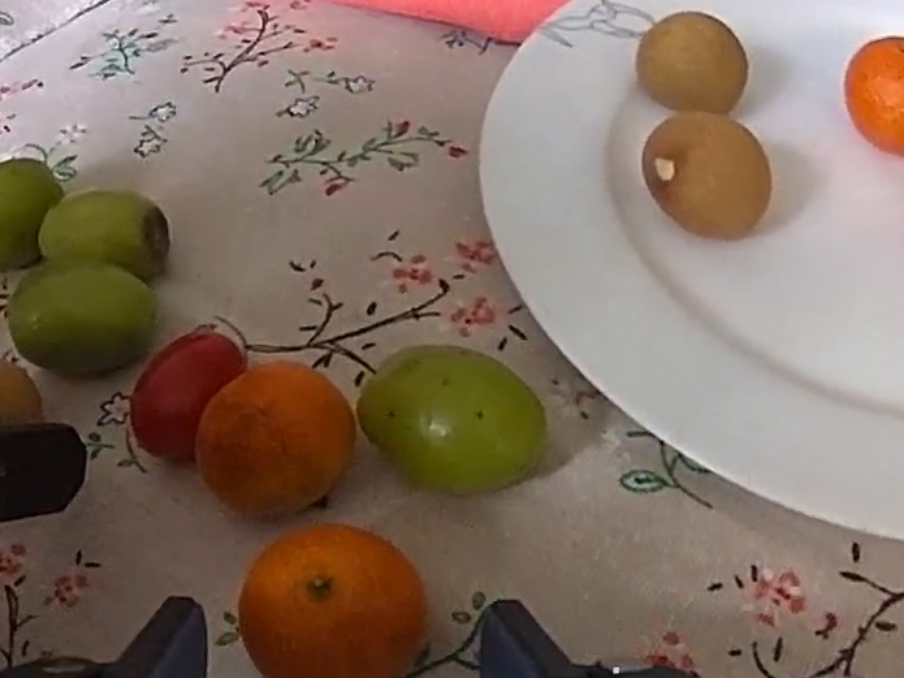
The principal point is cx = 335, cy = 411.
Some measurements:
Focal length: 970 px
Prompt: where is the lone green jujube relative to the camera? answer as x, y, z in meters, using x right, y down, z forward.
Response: (0.022, 0.004, 0.178)

